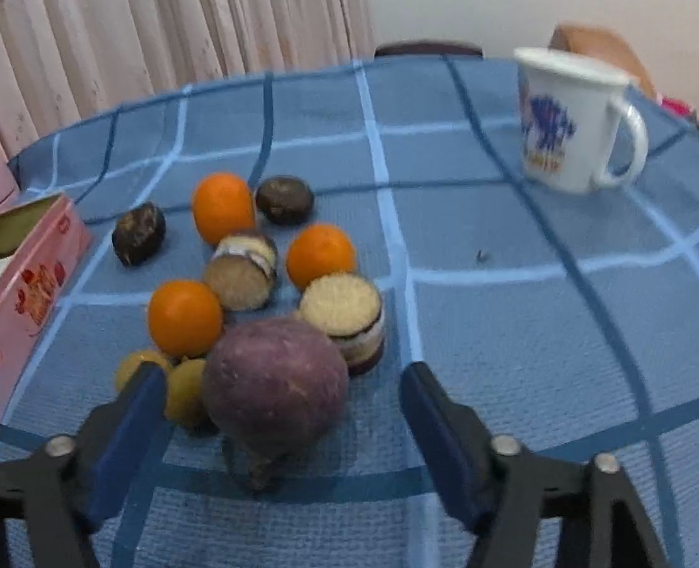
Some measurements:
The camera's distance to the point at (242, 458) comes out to 13.2 centimetres.
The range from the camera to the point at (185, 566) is 9.8 centimetres.
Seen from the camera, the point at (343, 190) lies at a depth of 27.7 centimetres.
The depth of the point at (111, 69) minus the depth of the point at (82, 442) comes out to 90.2 centimetres.
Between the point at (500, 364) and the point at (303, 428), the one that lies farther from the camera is the point at (500, 364).
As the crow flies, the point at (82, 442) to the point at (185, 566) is 7.1 centimetres.
